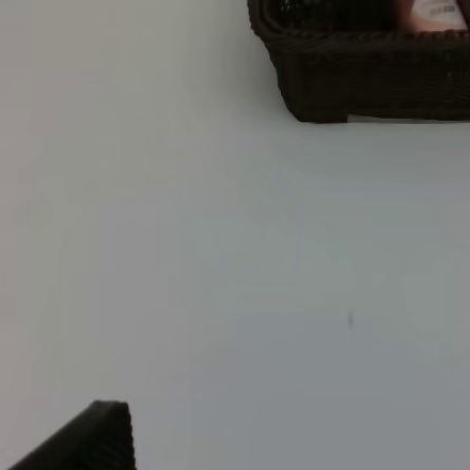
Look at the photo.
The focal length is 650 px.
Please state the horizontal and vertical adjustment that aligns the gripper's axis with the dark basket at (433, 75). Use meters.
right 0.10 metres, up 0.01 metres

How deep is the dark basket relative to the fingertips, in the gripper's pointing direction in meters?
0.44 metres

